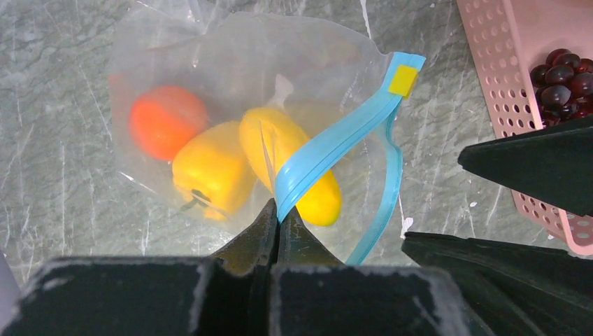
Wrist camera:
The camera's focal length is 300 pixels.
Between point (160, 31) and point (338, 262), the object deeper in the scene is point (160, 31).
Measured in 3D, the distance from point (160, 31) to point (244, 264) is 332 mm.
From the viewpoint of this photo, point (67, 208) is 369 mm away.
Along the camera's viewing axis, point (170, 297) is 32 mm out.
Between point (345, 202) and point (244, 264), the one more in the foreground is point (244, 264).
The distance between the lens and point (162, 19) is 322 mm.
